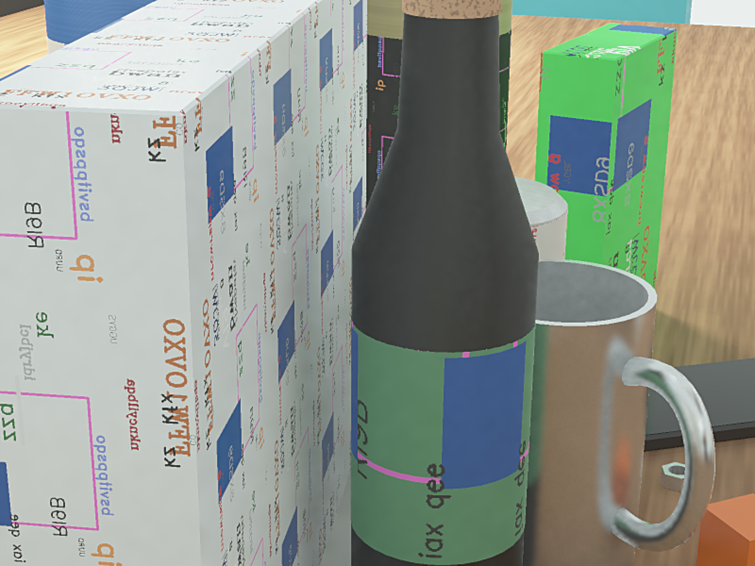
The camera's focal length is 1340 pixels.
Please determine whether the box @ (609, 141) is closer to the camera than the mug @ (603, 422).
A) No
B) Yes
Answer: A)
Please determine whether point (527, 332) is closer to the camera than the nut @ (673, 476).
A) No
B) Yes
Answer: B)
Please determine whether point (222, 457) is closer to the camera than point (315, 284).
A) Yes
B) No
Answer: A)
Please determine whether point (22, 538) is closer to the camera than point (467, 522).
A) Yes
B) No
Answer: A)
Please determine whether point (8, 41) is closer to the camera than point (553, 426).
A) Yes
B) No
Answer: B)
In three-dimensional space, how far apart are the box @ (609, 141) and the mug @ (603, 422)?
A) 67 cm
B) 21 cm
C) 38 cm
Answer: B)
